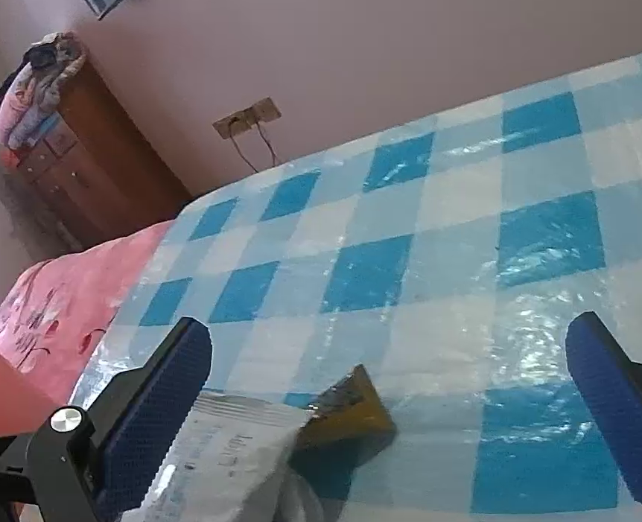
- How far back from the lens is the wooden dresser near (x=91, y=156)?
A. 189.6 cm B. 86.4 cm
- A. 189.6 cm
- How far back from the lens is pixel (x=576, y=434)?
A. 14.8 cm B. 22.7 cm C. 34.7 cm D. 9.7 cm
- A. 14.8 cm
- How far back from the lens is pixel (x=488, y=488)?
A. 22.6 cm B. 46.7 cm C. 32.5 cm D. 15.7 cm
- D. 15.7 cm
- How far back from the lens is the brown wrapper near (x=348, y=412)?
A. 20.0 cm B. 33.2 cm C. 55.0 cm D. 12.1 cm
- A. 20.0 cm
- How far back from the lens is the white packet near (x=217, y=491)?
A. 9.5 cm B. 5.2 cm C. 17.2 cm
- C. 17.2 cm
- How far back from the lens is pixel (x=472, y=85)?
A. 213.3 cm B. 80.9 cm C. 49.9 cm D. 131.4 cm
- D. 131.4 cm
